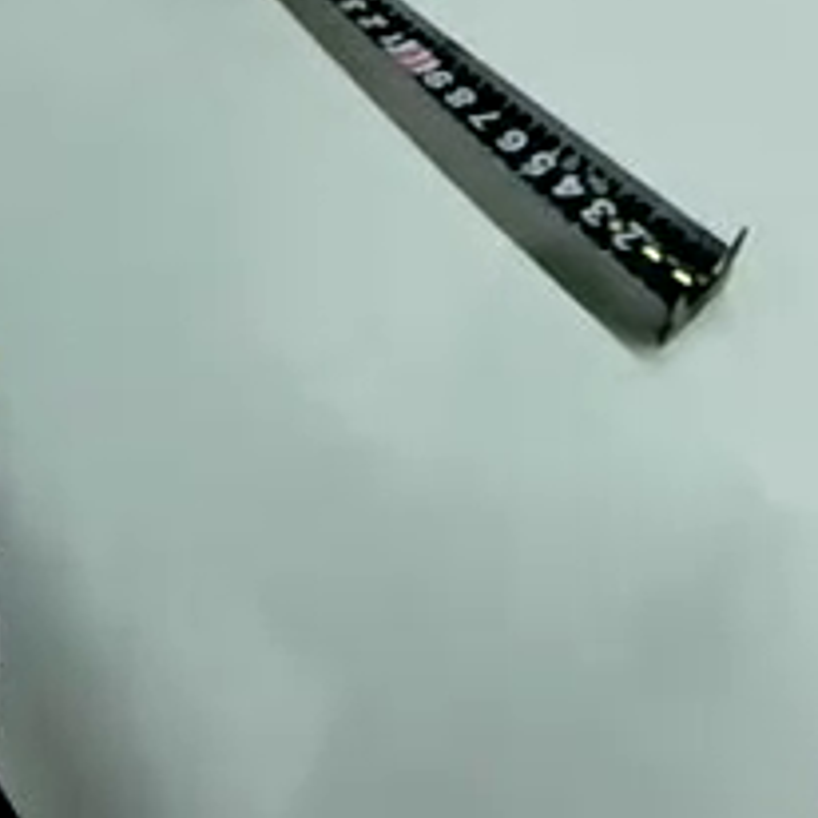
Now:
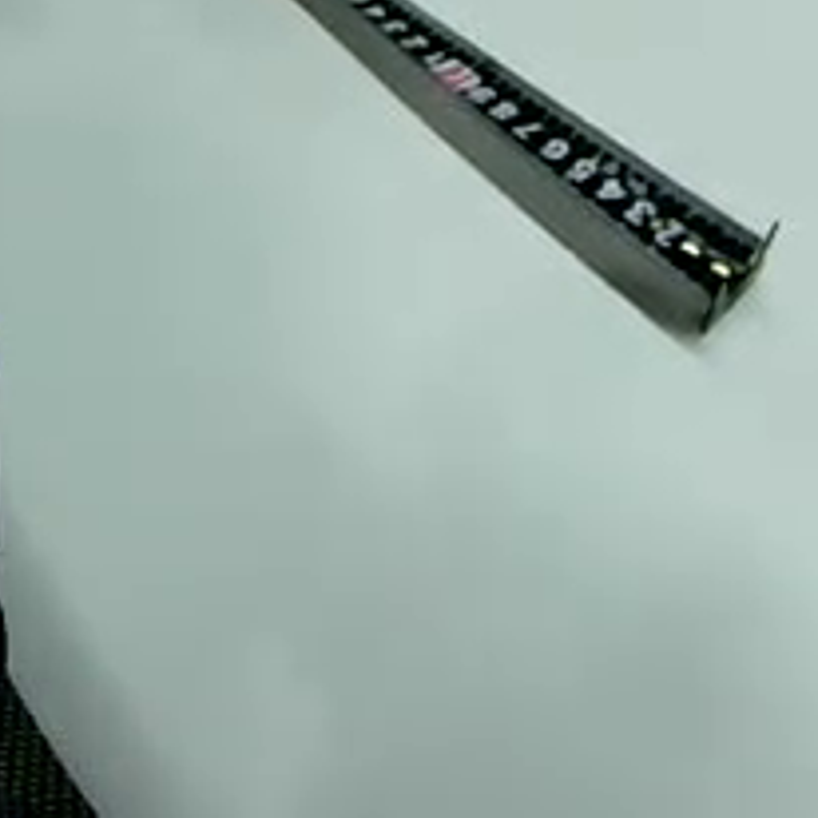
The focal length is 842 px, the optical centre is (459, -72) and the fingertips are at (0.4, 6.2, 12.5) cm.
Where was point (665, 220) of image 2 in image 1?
[625, 221]
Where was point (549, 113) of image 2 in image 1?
[509, 100]
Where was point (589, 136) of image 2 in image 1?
[549, 128]
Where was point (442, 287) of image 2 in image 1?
[389, 284]
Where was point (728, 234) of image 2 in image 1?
[691, 238]
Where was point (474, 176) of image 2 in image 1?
[429, 167]
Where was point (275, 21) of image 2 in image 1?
out of view
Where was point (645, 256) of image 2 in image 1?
[601, 260]
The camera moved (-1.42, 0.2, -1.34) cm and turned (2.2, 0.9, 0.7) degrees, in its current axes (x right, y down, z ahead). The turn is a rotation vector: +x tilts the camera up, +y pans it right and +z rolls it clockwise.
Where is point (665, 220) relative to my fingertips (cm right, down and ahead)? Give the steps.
In image 1: (625, 221)
Lens distortion: too large to triangulate
Depth ~ 19.2 cm
Right of the camera ~ 5.0 cm
Down from the camera ~ 7.1 cm
From the fingertips = (right, down, depth) - fingertips = (5.0, 7.1, 19.2) - (0.4, 6.2, 12.5) = (4.6, 0.9, 6.7) cm
Would closing now pinch that exact spot? no
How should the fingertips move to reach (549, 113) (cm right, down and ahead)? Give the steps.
In image 1: (509, 100)
Lens distortion: small
Without the rotation = (509, 100) rotated by (-2.2, -0.9, -0.7) degrees = (498, 133)
Parallax in x = 498 - 549 = -51 px
Pixels from centre = 498 - 459 = 39 px
Depth = (focal length * move right - pixels from centre * move ahead) / parallax = (842 * (-1.42) - 39 * (-1.34)) / (-51) = (-1195.64 - (-52.26)) / (-51) = -1143.38 / (-51) = 22.4 cm
Right of the camera = (x - centre x) * depth / focal length = (549 - 459) * 22.4 / 842 = 2.4 cm
Down from the camera = (y - centre y) * depth / focal length = (113 - (-72)) * 22.4 / 842 = 4.9 cm
From the fingertips = (right, down, depth) - fingertips = (2.4, 4.9, 22.4) - (0.4, 6.2, 12.5) = (2.0, -1.3, 9.9) cm
Would closing now pinch that exact spot? no
